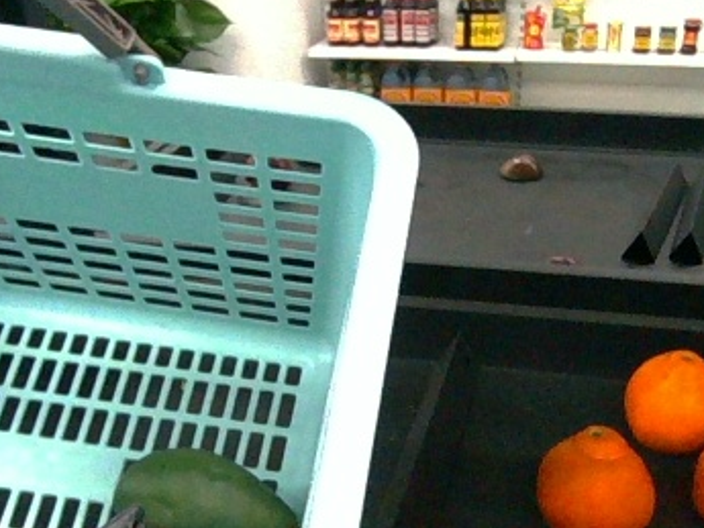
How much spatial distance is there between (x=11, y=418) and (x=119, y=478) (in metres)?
0.092

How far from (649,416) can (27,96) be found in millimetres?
595

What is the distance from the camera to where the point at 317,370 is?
49.4 centimetres

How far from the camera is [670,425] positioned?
28.33 inches

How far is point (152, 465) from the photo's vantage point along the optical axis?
1.385 ft

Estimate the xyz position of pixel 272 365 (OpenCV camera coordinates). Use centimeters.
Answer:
(-4.8, 6.3, 49.8)

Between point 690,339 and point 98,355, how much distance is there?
59.8 centimetres

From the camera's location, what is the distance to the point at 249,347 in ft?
1.639

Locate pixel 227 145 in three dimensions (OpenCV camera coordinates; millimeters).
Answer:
(-53, -50, 361)

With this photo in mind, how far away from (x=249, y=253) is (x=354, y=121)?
0.392 feet

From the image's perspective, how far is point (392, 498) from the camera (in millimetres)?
531

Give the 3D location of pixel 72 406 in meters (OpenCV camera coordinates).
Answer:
(-0.160, 0.083, 0.473)

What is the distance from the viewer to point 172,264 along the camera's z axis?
45.3 centimetres

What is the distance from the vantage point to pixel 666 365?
746 millimetres

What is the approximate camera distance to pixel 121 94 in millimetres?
349

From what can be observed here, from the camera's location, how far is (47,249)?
46.6 cm

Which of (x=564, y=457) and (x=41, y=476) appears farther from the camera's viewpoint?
(x=564, y=457)

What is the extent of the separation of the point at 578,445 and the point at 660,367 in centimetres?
16.0

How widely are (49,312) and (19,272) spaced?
1.28 inches
